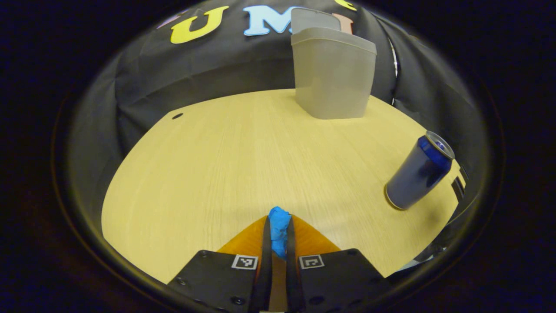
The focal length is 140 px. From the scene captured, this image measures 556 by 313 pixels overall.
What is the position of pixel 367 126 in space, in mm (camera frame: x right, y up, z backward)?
(266, 113, -330)

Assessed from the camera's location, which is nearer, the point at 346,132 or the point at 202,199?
the point at 202,199

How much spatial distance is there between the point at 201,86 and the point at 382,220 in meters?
0.91

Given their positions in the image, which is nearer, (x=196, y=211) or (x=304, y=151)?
(x=196, y=211)

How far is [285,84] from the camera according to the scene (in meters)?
0.66

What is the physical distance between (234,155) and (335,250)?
24.1 centimetres

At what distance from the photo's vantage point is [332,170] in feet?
0.72

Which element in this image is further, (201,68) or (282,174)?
(201,68)

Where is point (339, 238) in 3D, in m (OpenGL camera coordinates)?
(0.078, -0.108, -0.133)

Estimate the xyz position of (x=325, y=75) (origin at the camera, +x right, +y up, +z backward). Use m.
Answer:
(0.117, 0.228, -0.256)

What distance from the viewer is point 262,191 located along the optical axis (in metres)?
0.20

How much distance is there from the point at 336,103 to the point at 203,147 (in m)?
0.36

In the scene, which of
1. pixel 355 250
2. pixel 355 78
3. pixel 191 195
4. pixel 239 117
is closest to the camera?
pixel 355 250

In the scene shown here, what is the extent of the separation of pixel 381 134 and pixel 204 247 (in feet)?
1.53

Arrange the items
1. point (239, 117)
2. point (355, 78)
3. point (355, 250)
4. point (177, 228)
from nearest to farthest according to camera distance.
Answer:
point (355, 250)
point (177, 228)
point (355, 78)
point (239, 117)

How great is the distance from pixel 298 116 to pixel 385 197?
316 mm

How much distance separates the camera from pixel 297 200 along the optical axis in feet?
0.59

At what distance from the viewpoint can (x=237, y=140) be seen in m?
0.30

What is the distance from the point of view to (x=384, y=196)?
6.60 inches

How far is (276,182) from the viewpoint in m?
0.21

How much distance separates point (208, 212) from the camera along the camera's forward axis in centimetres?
17.0

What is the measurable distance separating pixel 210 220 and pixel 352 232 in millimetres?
191

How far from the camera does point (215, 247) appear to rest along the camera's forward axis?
0.13 meters
